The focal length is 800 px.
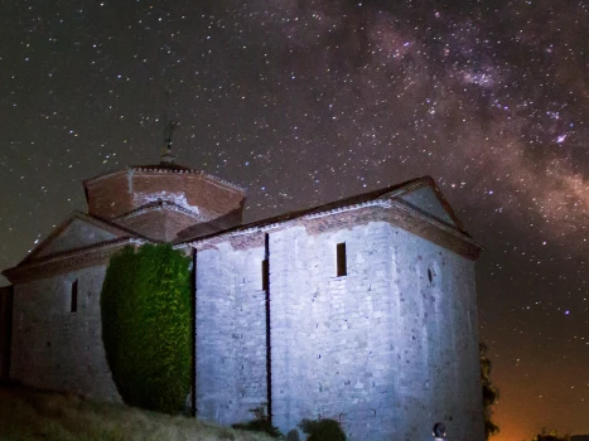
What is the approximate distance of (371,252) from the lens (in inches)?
899

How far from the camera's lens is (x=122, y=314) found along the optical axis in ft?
82.4

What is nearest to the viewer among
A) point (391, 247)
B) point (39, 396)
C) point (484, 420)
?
point (39, 396)

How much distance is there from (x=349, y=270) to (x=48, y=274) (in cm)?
1177

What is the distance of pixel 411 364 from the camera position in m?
22.3

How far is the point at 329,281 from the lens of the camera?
2338cm

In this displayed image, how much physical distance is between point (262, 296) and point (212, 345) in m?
2.33

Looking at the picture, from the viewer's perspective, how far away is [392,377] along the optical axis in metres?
21.7

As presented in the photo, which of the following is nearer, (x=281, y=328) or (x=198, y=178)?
(x=281, y=328)

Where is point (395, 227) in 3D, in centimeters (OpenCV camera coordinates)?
(293, 21, 2313)

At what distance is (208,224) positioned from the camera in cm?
3064

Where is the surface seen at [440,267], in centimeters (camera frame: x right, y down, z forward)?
(458, 148, 2484)

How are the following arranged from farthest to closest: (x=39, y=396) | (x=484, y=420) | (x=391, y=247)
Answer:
1. (x=484, y=420)
2. (x=391, y=247)
3. (x=39, y=396)

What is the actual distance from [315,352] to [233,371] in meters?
3.30

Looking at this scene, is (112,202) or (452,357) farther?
(112,202)

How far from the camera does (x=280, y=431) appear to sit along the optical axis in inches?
916

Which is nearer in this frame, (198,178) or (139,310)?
(139,310)

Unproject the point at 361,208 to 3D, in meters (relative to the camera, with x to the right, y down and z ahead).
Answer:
(1.93, -0.34, 23.03)

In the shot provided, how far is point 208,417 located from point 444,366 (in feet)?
24.5

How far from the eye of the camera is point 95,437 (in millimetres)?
14983

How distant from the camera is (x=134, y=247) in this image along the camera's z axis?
2625 centimetres

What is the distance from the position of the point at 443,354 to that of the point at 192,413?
8035 mm

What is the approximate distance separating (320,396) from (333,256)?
4.05 m
